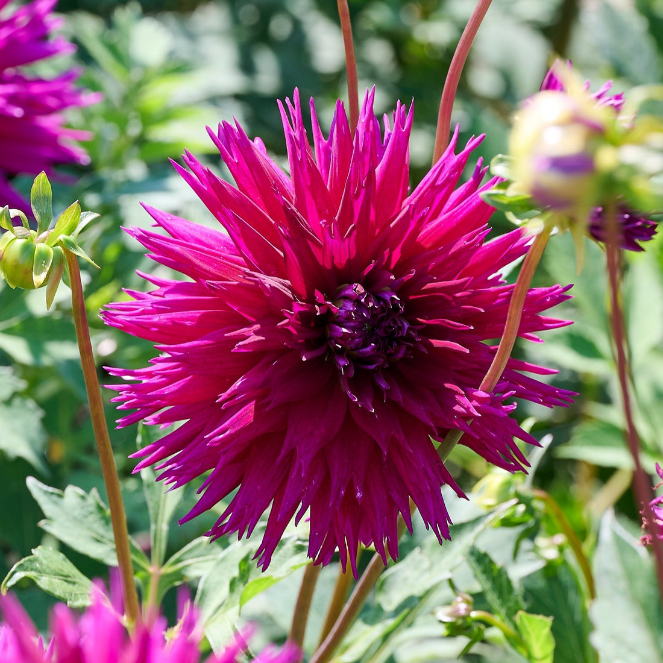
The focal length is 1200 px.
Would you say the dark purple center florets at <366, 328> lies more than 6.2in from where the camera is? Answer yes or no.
yes

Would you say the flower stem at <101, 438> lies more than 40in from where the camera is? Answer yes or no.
no

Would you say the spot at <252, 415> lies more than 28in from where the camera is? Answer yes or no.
no

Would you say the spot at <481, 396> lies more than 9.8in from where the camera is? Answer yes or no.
yes

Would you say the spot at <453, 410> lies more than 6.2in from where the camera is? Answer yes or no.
yes

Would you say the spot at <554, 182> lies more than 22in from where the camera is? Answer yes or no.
no

